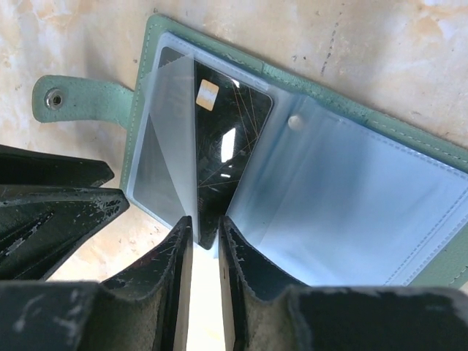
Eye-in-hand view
I'd like the distance from the camera to the grey-green folding card holder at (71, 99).
About 6.0 inches.

